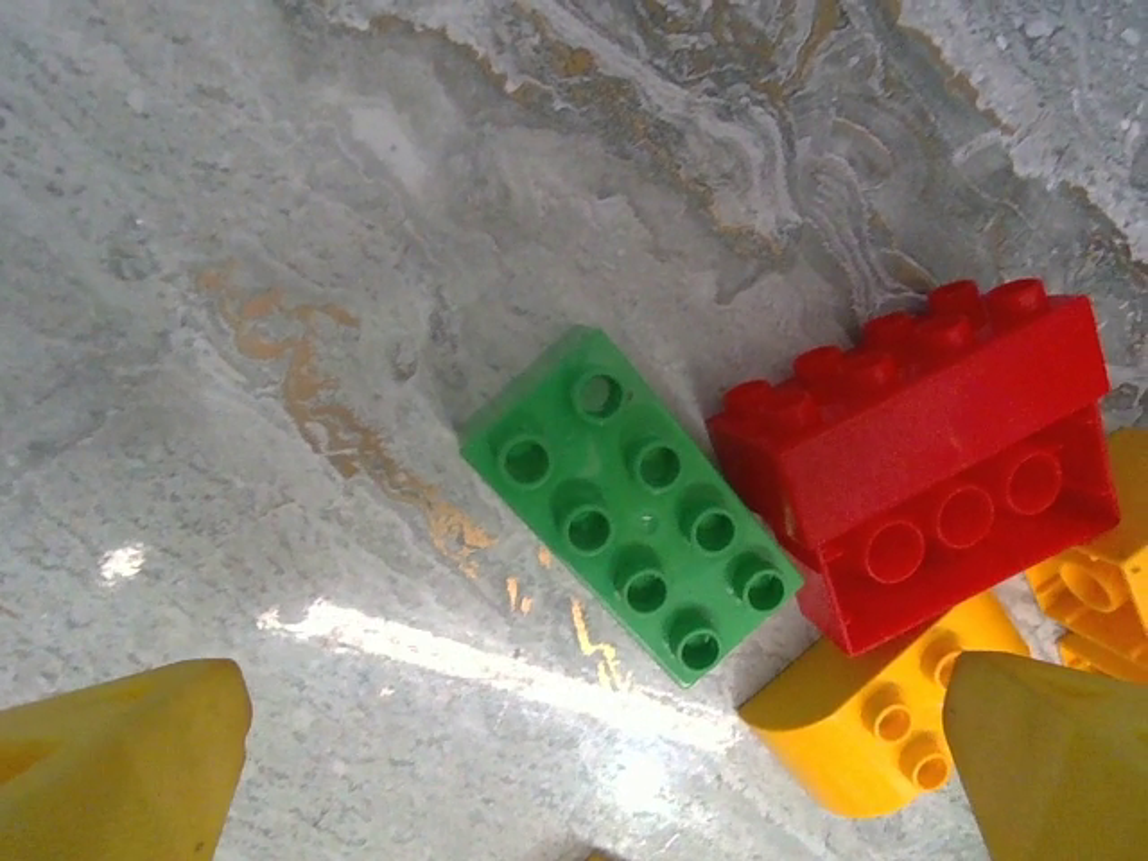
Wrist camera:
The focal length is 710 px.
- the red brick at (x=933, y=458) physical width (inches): 2.6
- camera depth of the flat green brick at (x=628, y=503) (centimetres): 12.4
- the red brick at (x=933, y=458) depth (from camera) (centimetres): 12.0
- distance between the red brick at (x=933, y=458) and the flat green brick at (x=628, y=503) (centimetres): 5.3
